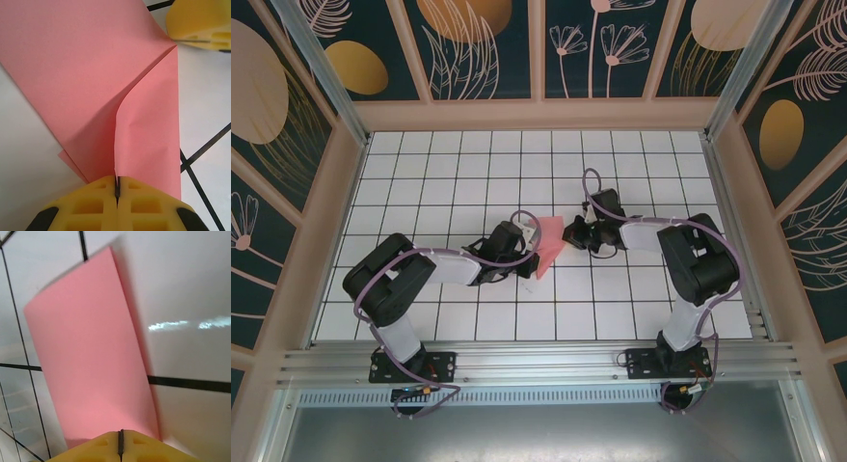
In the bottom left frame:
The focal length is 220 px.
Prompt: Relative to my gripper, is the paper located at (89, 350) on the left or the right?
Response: Confirmed: left.

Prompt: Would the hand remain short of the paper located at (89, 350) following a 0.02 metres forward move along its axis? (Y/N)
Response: Y

